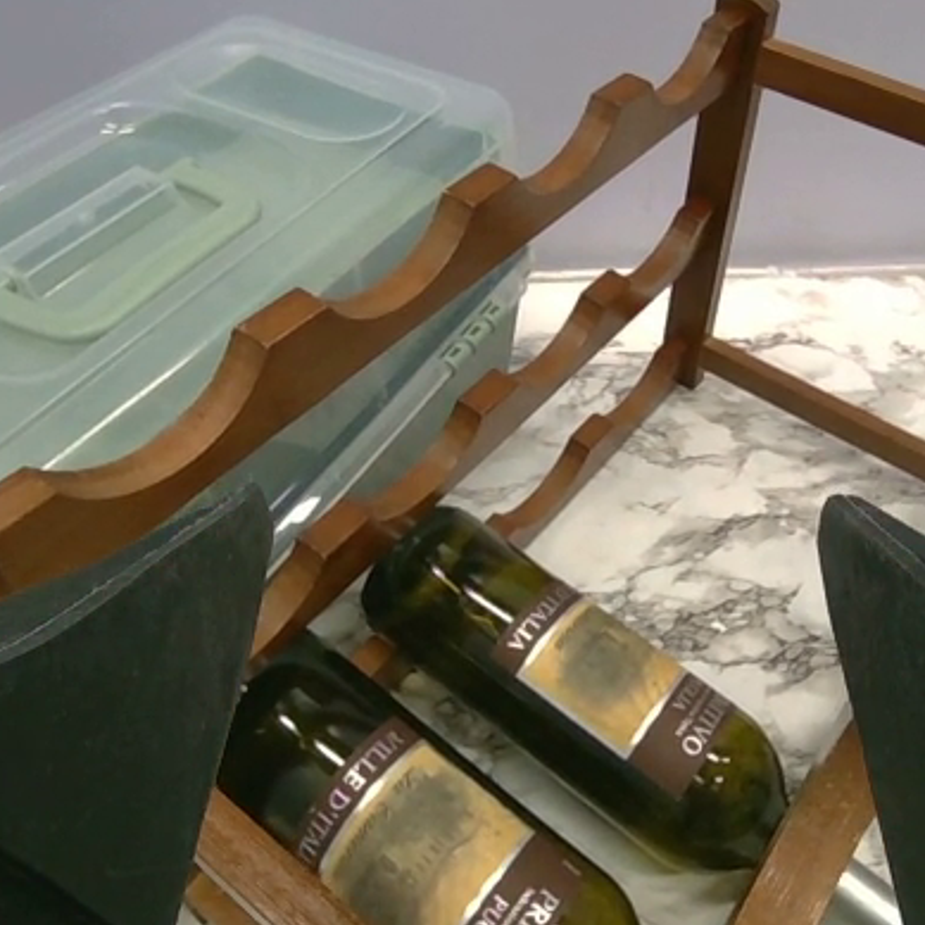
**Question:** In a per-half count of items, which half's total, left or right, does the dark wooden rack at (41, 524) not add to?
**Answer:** Right.

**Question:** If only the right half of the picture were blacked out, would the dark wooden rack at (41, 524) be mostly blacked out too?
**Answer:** No.

